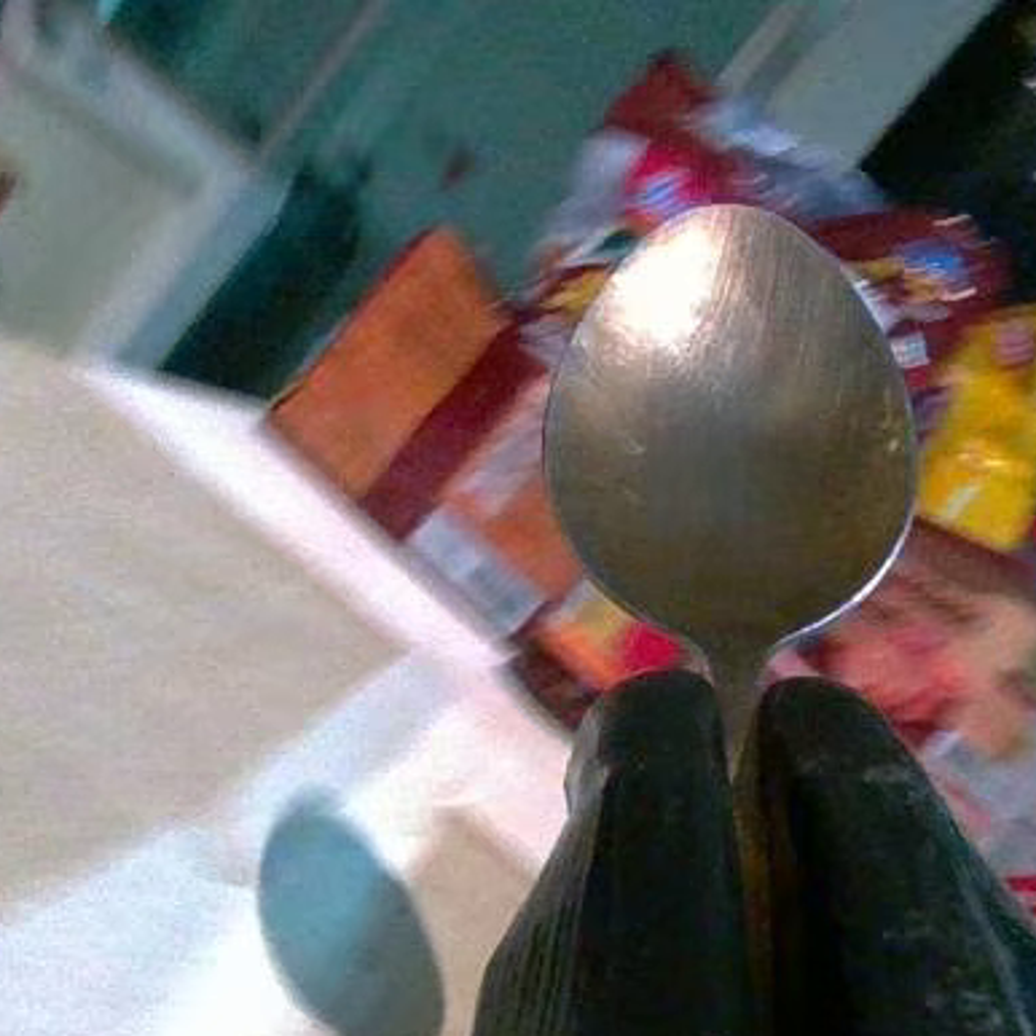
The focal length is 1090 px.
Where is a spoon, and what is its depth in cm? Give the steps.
Location: (728, 414)
Edges: (609, 280), (850, 602)
Apparent size = √((850 − 609)² + (602 − 280)²) = 402 px
True size ≈ 4.7 cm
Depth = focal length × true size / apparent size = 1090 × 4.7 / 402 = 12.7 cm
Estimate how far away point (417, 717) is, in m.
0.275
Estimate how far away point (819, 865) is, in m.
0.068
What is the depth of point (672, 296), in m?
0.124
